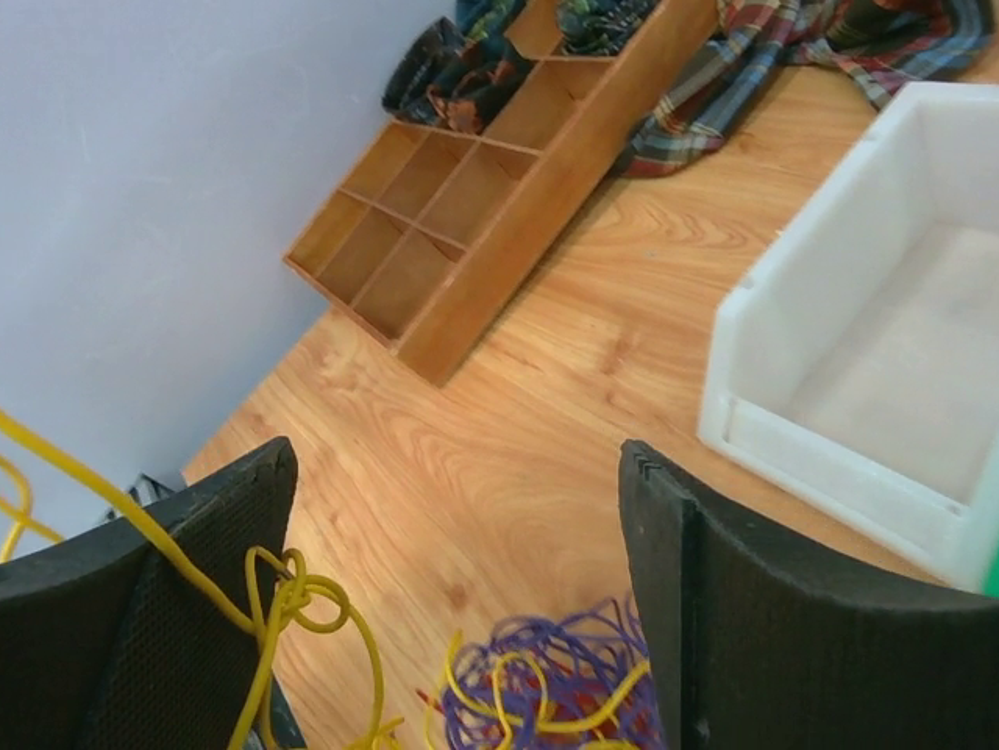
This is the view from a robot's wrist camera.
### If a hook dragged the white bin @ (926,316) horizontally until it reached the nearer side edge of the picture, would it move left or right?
right

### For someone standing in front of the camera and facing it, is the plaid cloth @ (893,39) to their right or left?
left

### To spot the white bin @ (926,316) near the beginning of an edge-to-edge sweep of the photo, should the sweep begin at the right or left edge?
right

